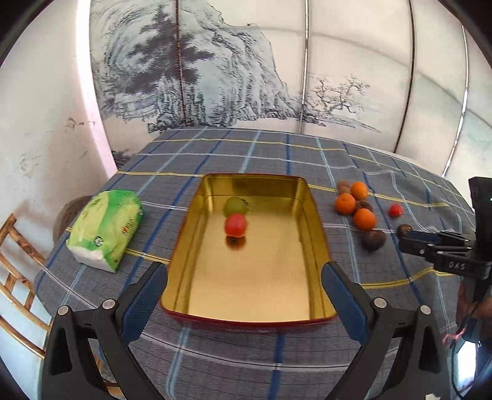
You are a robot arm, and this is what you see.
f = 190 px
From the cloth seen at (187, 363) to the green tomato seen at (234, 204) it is twenty-three centimetres.
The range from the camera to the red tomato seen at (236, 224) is twenty-six centimetres.
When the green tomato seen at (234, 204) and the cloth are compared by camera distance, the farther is the green tomato.
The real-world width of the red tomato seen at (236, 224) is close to three centimetres.
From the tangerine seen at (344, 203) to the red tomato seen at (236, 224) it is nineteen centimetres.
